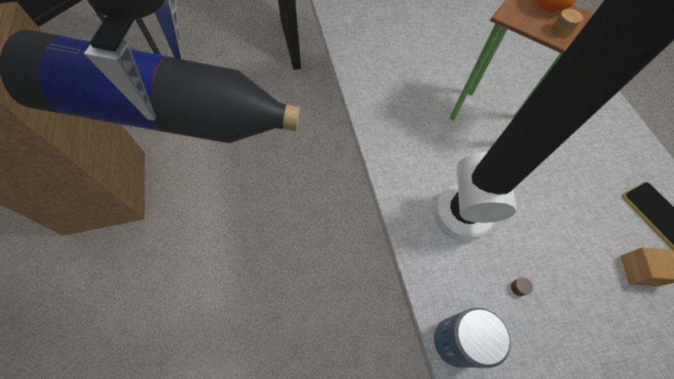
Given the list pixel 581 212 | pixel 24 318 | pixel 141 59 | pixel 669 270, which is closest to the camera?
pixel 141 59

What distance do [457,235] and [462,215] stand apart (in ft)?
0.247

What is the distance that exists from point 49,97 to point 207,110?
0.172 meters

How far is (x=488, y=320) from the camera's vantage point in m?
0.467

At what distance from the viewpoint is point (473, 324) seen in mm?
465

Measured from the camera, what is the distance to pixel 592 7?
6.651ft

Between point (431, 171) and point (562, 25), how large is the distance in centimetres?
31.1

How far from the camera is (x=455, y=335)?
46.1 centimetres

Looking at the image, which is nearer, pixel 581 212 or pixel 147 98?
pixel 147 98

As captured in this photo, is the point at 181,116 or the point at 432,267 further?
the point at 432,267

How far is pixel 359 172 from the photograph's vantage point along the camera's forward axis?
148.6cm

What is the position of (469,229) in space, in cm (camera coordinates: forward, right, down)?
(60.7, 23.0, 7.0)

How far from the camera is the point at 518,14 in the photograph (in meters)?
0.545

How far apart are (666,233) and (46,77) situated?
0.972m

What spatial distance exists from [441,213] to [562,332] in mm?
268

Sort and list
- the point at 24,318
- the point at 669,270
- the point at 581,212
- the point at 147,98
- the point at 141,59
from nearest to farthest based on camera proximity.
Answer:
the point at 147,98, the point at 141,59, the point at 669,270, the point at 581,212, the point at 24,318

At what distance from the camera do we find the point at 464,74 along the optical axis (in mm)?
821

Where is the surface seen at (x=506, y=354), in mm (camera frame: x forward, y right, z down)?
(450, 219, 213)

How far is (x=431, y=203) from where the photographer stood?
667mm

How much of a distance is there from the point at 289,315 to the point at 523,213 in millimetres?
857

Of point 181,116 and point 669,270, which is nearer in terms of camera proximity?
point 181,116

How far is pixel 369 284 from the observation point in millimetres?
1273

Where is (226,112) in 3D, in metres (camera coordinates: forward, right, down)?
(0.384, -0.121, -0.085)
